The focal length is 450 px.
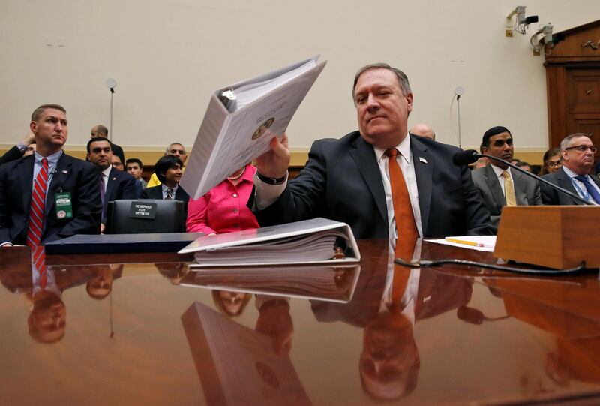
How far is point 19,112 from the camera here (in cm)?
473

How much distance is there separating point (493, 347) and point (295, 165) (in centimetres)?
504

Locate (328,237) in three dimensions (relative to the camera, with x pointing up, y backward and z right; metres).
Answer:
(-0.05, -0.69, 0.04)

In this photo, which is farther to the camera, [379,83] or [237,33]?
[237,33]

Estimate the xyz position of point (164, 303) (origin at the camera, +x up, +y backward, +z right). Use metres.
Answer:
(-0.10, -0.42, -0.13)

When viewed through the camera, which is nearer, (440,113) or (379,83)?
(379,83)

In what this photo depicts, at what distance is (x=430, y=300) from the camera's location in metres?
0.42

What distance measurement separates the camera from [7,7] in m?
4.75

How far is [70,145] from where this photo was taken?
4.85 metres

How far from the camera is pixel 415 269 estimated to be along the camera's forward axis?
62 centimetres

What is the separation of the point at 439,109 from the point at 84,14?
433cm

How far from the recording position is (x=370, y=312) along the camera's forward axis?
372 millimetres

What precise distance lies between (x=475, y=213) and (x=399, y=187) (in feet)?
0.94

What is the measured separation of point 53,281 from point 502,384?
1.74 ft

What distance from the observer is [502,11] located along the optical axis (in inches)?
231

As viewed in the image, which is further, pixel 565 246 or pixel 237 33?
pixel 237 33

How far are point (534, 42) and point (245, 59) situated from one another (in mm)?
3758

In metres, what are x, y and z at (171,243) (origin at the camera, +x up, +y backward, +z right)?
(-0.08, -0.85, -0.24)

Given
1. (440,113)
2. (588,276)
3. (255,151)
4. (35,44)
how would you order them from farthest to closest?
(440,113)
(35,44)
(255,151)
(588,276)

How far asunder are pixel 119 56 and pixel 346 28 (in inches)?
107

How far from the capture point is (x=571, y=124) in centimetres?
587

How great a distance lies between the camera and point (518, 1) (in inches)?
233

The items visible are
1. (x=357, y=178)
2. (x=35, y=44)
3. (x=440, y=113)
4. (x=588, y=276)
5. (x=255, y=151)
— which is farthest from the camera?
(x=440, y=113)
